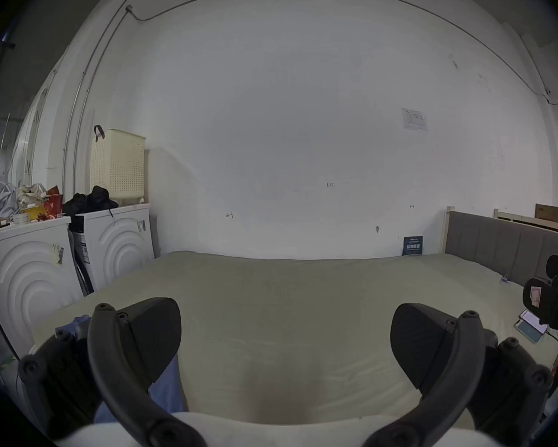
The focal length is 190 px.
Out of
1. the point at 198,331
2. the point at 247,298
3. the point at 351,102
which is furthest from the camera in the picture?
the point at 351,102

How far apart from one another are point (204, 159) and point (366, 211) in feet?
3.690

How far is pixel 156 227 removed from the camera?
50.05 inches

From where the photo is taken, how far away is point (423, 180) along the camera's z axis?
3.433 ft

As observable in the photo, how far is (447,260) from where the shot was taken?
85.4 cm

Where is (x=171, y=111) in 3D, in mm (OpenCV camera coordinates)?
(-824, -831, 1113)

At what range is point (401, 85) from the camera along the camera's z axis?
935 mm

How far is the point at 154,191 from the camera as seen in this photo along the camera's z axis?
48.33 inches

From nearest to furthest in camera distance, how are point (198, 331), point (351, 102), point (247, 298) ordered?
point (198, 331) → point (247, 298) → point (351, 102)

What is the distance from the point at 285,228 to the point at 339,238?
0.356 m

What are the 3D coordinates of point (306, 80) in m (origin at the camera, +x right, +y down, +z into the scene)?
(0.171, -0.947, 1.005)

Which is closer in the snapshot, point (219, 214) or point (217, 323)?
point (217, 323)

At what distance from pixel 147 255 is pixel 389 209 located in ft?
5.504

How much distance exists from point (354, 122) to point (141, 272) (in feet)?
5.071

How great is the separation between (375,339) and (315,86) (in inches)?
53.61

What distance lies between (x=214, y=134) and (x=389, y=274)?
4.399ft

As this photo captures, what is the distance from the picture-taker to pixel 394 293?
2.121 ft

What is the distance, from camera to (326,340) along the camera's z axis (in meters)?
0.457

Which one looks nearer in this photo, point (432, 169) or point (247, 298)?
point (247, 298)

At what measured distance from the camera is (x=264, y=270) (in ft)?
3.232

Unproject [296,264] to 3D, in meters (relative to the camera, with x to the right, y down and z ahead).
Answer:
(0.096, 0.237, 1.056)

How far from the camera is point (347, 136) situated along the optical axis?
41.52 inches

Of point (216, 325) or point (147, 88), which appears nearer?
point (216, 325)
